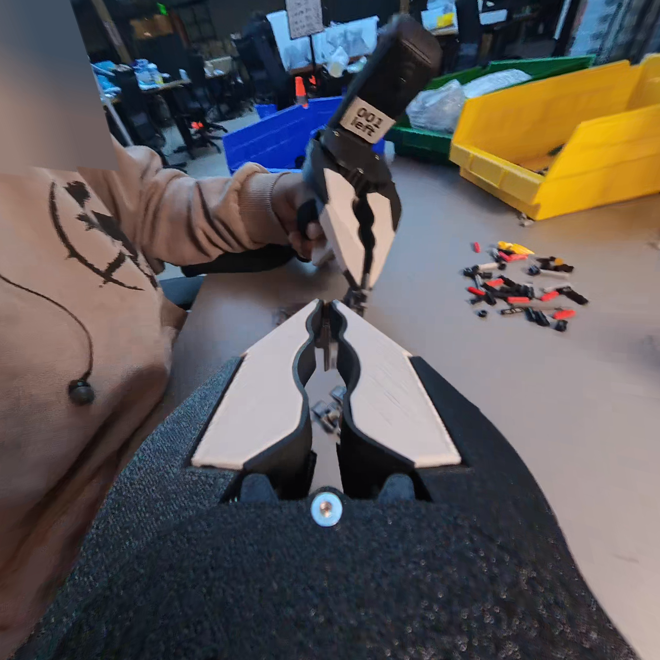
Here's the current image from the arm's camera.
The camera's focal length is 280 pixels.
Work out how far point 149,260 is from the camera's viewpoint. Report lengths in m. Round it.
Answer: 0.37
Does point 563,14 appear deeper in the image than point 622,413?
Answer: Yes
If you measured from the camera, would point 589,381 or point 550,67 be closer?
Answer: point 589,381
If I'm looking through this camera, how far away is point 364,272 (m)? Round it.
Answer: 0.19
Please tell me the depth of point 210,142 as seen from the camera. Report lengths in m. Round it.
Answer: 3.97
